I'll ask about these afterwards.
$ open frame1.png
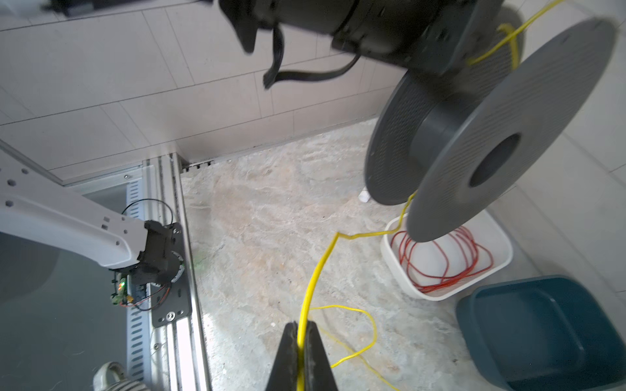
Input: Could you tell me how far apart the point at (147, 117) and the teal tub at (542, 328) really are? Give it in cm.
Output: 94.4 cm
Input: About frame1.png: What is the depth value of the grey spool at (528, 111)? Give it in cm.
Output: 16.4 cm
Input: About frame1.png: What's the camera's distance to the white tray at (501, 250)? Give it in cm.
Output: 45.5 cm
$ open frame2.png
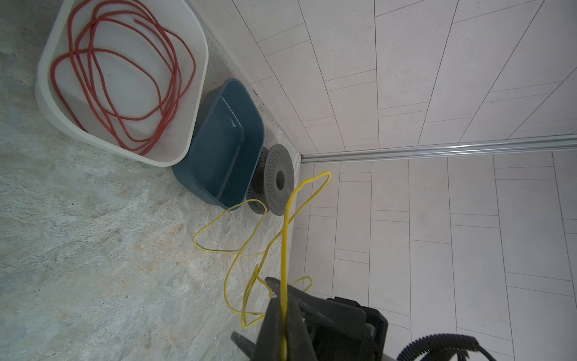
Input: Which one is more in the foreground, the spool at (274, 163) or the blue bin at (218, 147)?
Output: the blue bin
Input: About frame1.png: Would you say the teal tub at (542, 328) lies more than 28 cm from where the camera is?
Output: yes
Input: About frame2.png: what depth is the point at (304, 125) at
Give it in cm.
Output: 76.6 cm
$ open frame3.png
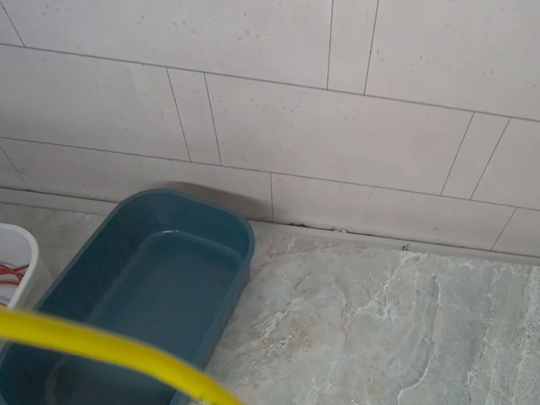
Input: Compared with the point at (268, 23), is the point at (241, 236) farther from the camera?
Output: yes
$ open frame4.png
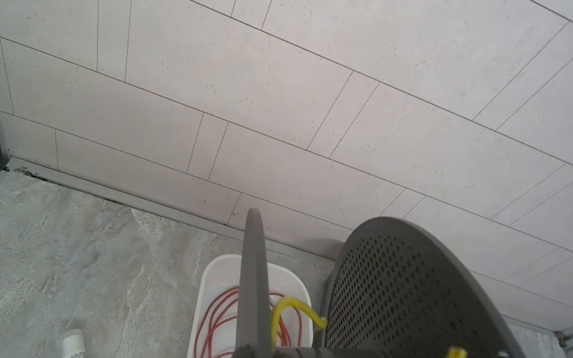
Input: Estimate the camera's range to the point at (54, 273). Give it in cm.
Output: 42.5 cm
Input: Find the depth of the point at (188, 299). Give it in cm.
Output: 48.3 cm
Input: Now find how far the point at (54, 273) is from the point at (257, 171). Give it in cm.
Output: 31.6 cm
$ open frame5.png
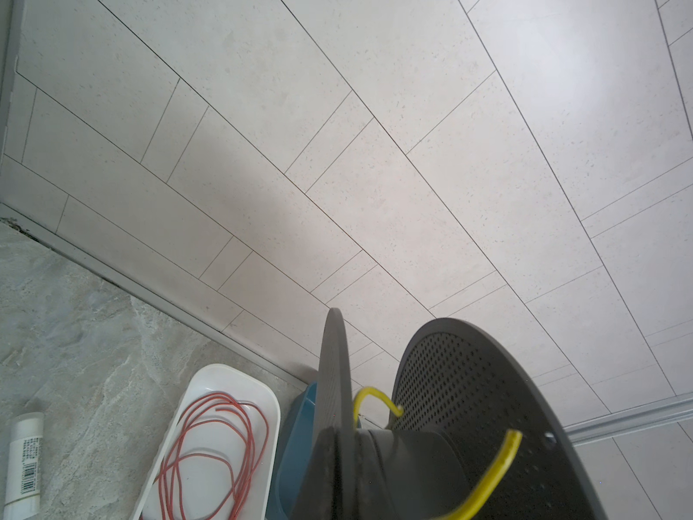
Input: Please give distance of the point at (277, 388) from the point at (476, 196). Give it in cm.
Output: 49.9 cm
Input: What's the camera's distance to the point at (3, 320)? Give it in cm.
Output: 34.6 cm
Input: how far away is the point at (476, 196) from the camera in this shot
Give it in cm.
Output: 40.8 cm
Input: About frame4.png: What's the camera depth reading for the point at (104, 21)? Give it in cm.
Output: 37.9 cm
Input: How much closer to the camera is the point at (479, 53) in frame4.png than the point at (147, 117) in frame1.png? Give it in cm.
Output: 11.4 cm
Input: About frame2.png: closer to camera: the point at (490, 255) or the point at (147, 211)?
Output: the point at (147, 211)
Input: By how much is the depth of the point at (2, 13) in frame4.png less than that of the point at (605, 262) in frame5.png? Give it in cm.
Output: 8.9 cm
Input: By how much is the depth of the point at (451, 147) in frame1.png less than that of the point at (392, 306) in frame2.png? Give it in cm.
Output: 55.3 cm
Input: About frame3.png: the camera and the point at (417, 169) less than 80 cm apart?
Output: yes
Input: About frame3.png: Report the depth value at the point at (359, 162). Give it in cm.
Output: 46.7 cm
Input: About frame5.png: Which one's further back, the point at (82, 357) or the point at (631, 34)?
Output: the point at (82, 357)
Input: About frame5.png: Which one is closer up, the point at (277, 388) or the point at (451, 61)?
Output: the point at (451, 61)
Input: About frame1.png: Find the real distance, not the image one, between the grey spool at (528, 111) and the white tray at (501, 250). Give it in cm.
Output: 40.8 cm
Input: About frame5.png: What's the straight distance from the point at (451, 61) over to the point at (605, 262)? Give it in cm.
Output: 37.5 cm
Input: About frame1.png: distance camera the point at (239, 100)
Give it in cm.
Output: 56.0 cm
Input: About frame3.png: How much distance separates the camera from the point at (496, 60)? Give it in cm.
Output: 33.8 cm
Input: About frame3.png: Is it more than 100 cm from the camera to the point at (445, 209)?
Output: no
